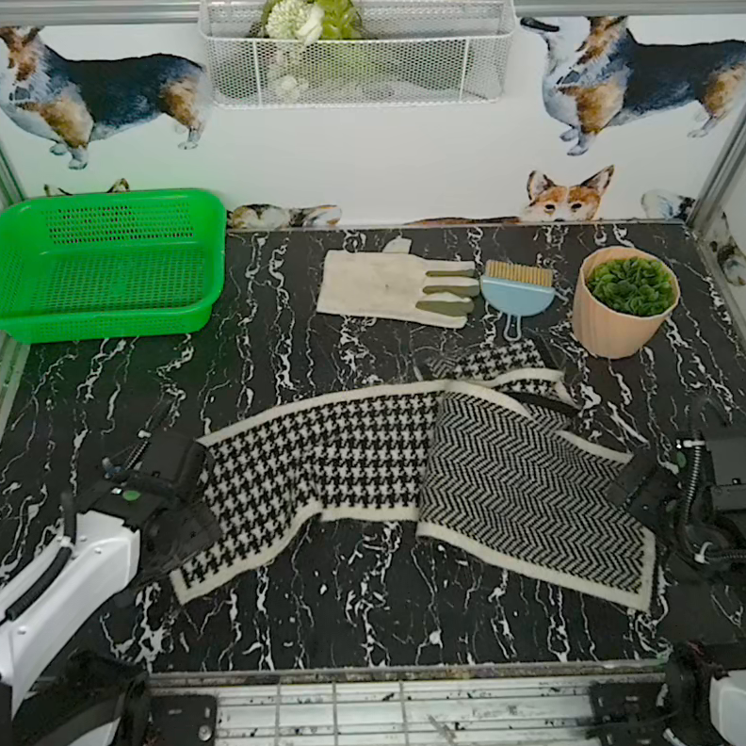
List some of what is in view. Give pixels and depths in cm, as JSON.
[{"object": "green plastic basket", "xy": [44, 267], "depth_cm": 118.5}, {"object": "artificial fern and white flowers", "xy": [316, 11], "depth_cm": 82.8}]
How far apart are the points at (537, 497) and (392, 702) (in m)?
0.303
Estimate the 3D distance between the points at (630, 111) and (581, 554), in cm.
67.8
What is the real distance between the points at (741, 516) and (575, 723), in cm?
33.9
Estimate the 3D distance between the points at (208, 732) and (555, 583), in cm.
42.9
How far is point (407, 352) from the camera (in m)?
1.079
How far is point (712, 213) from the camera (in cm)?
123.8
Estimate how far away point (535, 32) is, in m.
1.007
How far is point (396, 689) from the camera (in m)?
0.788
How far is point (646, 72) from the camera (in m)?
1.061
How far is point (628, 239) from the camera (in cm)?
123.6
